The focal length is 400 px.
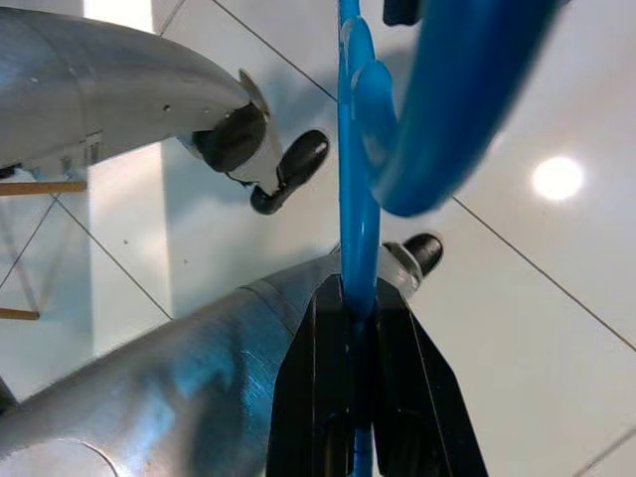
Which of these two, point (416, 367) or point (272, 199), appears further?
point (272, 199)

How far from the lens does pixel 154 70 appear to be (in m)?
0.290

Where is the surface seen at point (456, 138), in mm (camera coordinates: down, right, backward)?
(-16, 23, -67)

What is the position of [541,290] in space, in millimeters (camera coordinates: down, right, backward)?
(96, 367, -661)

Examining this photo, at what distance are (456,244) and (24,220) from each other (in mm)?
1069

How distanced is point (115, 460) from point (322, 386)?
9.1 centimetres

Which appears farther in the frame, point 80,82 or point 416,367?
point 80,82

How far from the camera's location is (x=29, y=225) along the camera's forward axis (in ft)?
3.430

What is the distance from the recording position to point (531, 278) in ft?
2.176

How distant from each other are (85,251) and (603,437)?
112.6cm

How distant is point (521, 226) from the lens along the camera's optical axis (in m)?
0.661

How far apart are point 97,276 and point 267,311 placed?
3.060 ft

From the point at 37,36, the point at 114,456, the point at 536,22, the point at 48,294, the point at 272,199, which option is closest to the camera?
the point at 536,22

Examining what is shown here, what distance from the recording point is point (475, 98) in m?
0.064

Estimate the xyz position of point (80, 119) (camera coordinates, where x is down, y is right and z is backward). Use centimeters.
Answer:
(-7.3, -15.4, -26.0)

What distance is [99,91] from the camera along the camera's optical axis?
25.9 centimetres

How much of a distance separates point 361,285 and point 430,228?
0.647 m

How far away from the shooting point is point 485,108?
65 millimetres

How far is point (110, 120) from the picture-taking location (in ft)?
0.927

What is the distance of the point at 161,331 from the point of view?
15.6 cm

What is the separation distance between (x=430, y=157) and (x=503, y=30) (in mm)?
21

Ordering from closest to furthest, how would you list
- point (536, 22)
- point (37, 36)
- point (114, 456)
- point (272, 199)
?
point (536, 22) < point (114, 456) < point (37, 36) < point (272, 199)
